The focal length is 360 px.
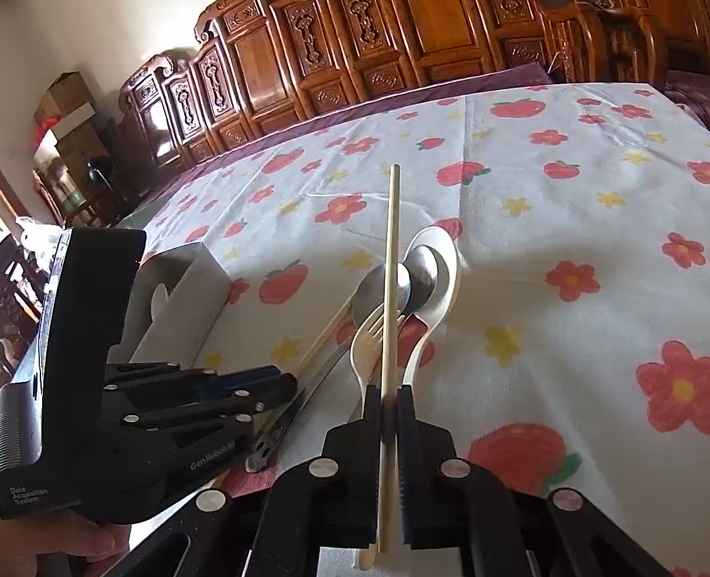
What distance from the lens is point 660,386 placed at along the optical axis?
0.419ft

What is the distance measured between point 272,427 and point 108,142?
225.7 cm

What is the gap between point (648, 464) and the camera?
107 mm

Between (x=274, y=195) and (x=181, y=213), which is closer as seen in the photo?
(x=274, y=195)

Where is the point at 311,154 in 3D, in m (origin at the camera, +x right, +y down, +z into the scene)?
(-0.072, -0.213, 0.548)

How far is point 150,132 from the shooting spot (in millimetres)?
1576

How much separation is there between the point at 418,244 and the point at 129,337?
31.8cm

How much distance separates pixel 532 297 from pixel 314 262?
0.187 metres

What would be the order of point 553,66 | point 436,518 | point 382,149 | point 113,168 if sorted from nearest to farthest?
point 436,518
point 382,149
point 553,66
point 113,168

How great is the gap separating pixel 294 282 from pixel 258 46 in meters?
1.327

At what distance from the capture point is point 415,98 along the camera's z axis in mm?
957

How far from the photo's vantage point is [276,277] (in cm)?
32.7

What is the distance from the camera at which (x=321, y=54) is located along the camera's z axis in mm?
1113

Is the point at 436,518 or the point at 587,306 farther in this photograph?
the point at 587,306

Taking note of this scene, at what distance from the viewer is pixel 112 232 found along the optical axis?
0.098 meters

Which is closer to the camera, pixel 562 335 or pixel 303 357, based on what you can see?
pixel 562 335

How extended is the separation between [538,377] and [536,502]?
11.6cm

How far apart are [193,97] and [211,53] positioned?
0.785 feet

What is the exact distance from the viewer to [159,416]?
13.3 centimetres

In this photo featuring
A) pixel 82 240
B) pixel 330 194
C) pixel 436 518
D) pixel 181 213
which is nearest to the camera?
pixel 436 518

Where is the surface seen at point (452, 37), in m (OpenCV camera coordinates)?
(0.292, -0.821, 0.933)

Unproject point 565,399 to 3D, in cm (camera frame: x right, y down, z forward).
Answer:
(10.3, 5.4, 15.0)

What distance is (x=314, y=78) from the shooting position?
1.178 meters
